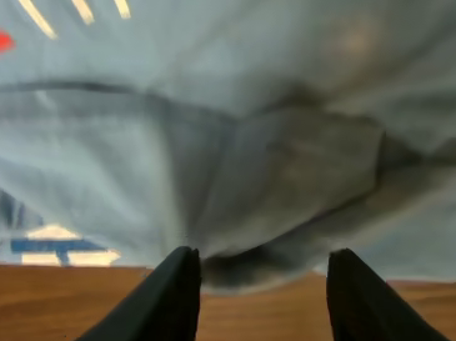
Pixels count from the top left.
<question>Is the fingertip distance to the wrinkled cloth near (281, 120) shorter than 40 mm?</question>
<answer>no</answer>
